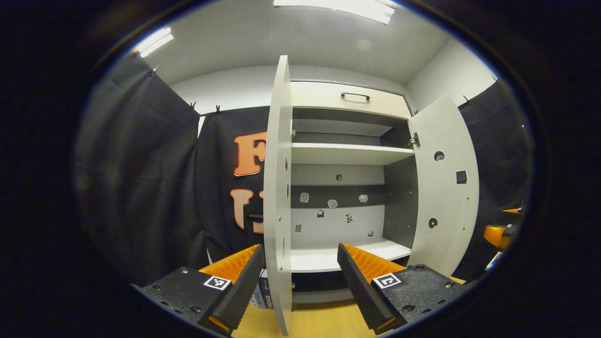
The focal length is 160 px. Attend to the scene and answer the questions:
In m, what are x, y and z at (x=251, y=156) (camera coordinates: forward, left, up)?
(0.391, 0.132, 0.038)

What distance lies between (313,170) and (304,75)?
51.7 centimetres

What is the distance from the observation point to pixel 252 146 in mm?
395

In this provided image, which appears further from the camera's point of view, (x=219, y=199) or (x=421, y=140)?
(x=219, y=199)

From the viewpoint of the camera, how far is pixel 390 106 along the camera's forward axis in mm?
205

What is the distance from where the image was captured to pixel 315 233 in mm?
262

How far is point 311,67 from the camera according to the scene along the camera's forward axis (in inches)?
21.69

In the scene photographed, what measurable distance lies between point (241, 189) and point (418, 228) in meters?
0.405

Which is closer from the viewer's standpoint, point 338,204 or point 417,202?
point 417,202

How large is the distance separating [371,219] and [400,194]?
86 mm

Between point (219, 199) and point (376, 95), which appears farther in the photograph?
point (219, 199)

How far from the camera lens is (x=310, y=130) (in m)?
0.289

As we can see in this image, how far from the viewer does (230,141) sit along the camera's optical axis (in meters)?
0.403

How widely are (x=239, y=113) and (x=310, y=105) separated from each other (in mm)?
316

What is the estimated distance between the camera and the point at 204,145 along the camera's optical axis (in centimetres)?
40.2

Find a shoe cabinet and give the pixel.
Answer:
[349, 153]

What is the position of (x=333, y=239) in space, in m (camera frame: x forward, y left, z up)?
(0.263, -0.064, -0.156)

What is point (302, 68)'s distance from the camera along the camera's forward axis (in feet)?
1.786
